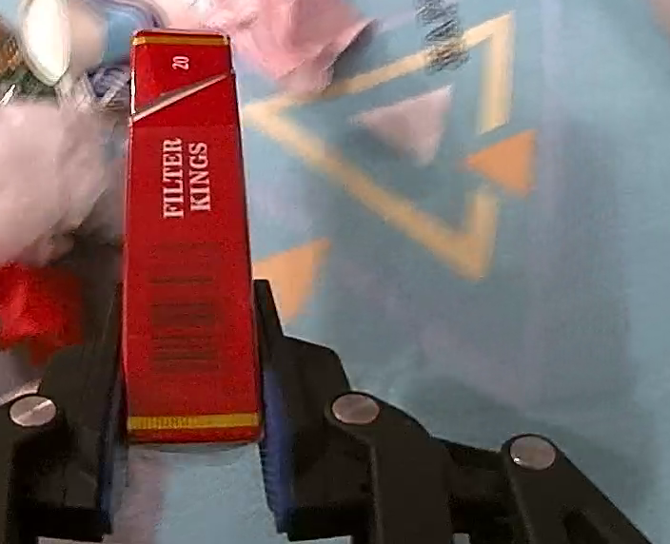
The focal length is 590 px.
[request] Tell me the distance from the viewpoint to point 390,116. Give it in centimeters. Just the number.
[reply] 25.8
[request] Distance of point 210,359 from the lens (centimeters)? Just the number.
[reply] 9.5
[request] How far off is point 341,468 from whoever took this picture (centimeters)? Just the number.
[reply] 8.1
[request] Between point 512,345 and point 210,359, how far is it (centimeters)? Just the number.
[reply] 13.5
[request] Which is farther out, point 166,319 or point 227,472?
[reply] point 227,472
